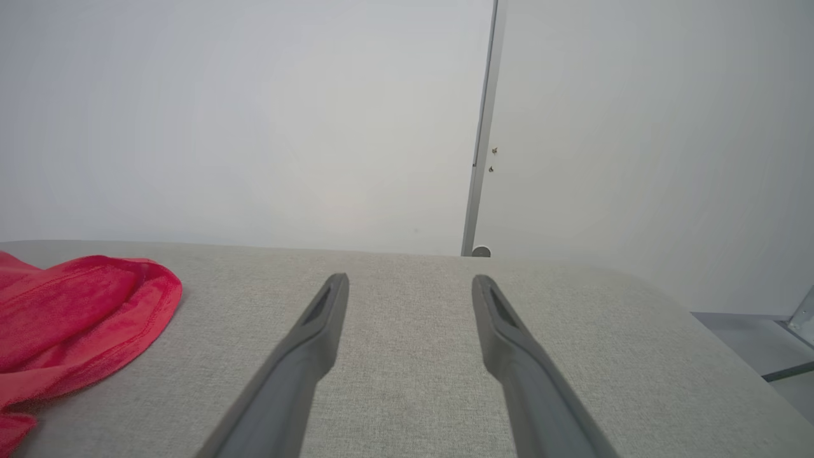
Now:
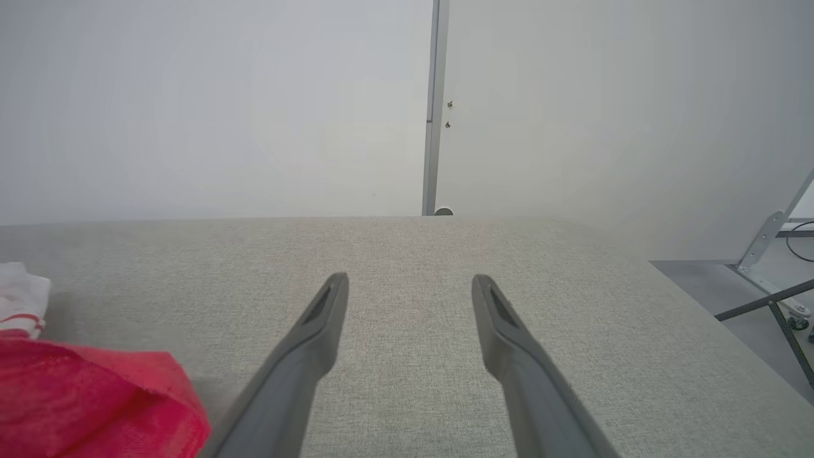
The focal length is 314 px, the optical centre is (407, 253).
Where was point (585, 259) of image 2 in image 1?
[631, 313]
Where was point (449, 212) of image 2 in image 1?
[486, 253]
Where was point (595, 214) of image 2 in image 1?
[636, 261]
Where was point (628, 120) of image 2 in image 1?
[671, 171]
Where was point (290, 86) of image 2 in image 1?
[349, 131]
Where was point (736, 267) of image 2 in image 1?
[787, 324]
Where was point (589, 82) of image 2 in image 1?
[632, 134]
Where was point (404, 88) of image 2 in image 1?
[452, 136]
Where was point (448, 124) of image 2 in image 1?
[491, 169]
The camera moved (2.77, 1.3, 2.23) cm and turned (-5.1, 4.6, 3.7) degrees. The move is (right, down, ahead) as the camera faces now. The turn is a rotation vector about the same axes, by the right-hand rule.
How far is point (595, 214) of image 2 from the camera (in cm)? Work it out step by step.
Same point in image 1: (636, 261)
Lens distortion: small
Without the rotation = (636, 261) rotated by (5.1, -4.6, -3.7) degrees = (599, 220)
Parallax in y = 220 − 214 = 6 px, too small to triangulate
Depth ≈ 75.3 cm
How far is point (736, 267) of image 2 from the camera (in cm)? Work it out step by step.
Same point in image 1: (787, 324)
Lens distortion: too large to triangulate
Depth ≈ 85.4 cm
